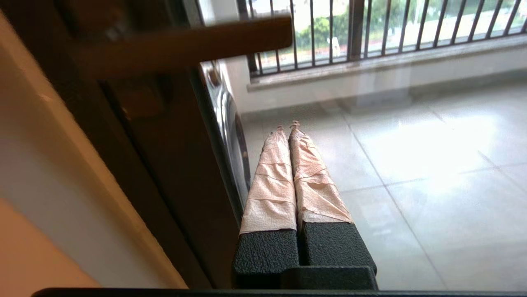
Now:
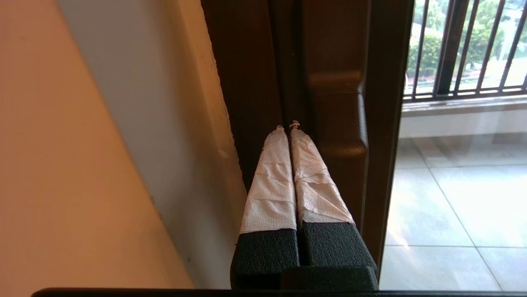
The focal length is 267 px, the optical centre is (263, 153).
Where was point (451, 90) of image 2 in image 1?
[362, 52]
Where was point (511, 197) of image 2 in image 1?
[411, 141]
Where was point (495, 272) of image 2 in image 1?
[397, 202]
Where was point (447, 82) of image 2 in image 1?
[358, 45]
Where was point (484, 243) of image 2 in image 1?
[391, 182]
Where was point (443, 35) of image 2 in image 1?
[349, 0]
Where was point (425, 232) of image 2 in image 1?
[346, 181]
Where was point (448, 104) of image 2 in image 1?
[361, 65]
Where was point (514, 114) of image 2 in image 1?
[412, 70]
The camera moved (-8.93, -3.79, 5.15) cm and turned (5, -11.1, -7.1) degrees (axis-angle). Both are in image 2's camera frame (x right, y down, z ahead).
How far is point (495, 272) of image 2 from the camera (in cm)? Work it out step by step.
Match in image 1: (397, 202)
Lens distortion: small
Without the rotation = (397, 202) rotated by (-5, 11.1, 7.1) degrees = (464, 257)
Shift in x = 464 - 495 = -31 px
Pixels from centre = 464 - 263 = 201 px
Depth = (focal length * move right - pixels from centre * move ahead) / shift = (267 * (-8.93) - 201 * 5.15) / (-31) = (-2384.31 - 1035.15) / (-31) = -3419.46 / (-31) = 110.3 cm
